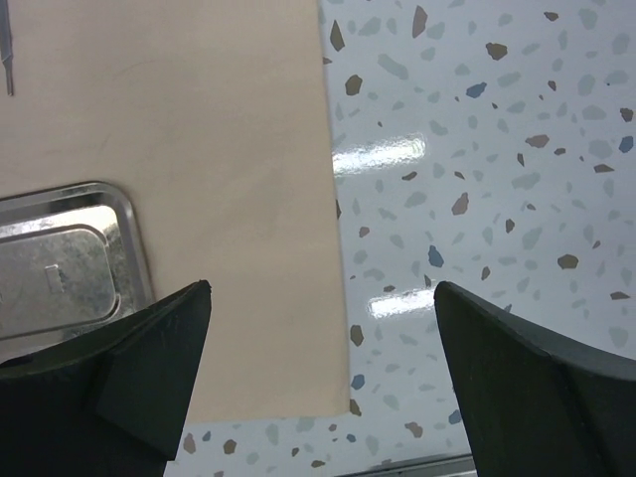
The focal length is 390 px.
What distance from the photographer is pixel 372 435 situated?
0.377 m

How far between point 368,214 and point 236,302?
0.148m

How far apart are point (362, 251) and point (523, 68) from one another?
219 mm

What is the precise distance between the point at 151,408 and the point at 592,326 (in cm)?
40.1

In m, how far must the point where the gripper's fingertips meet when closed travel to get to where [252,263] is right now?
0.223

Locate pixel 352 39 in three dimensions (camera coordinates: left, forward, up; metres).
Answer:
(-0.024, 0.347, 0.183)

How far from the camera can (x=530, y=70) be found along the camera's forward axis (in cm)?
34.7

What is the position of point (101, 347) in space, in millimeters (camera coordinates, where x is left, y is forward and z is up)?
(48, 84, -22)

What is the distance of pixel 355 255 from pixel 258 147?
132mm

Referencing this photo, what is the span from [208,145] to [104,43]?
0.424 feet

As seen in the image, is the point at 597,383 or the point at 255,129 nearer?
the point at 597,383

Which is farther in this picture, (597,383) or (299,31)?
(299,31)

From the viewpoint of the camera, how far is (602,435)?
0.201 ft

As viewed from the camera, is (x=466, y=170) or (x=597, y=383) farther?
(x=466, y=170)

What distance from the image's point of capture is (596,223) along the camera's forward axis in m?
0.357

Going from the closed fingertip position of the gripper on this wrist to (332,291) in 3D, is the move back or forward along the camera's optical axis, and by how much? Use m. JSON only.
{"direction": "forward", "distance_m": 0.215}

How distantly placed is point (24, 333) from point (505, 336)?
0.435 meters

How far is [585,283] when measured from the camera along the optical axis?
0.362 meters

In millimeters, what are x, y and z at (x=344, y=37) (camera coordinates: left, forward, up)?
(-16, 347, 185)

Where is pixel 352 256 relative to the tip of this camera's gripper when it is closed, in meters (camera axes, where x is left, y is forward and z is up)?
(-0.026, 0.214, 0.007)

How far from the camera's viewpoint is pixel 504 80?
1.142ft

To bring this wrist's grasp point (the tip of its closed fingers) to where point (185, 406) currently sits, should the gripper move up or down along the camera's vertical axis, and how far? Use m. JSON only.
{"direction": "down", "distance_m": 0.033}

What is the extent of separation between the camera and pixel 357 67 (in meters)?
0.349

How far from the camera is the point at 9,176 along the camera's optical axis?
355 millimetres

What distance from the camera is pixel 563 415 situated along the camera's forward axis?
0.069 metres
